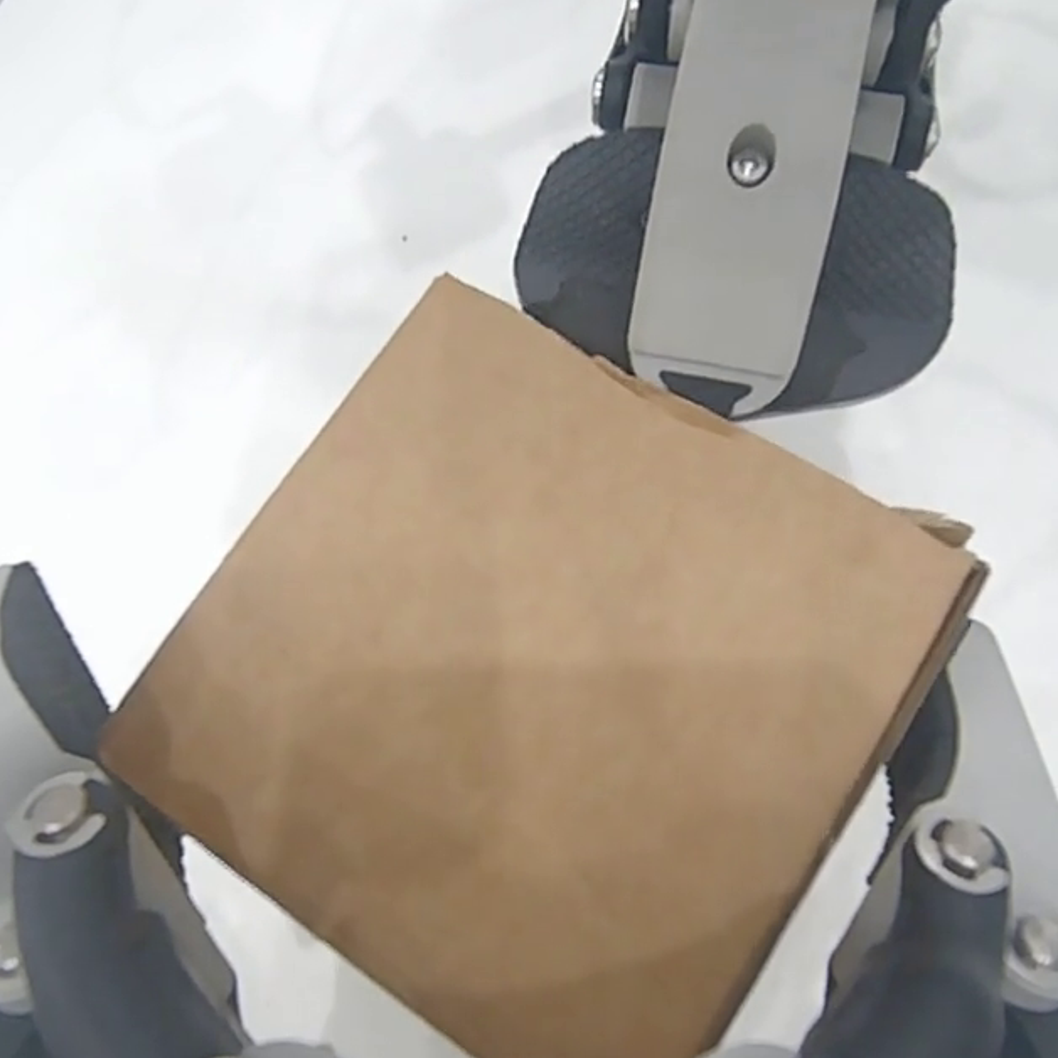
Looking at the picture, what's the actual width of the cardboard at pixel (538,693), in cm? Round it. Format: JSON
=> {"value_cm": 8}
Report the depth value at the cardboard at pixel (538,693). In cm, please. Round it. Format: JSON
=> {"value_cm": 9}
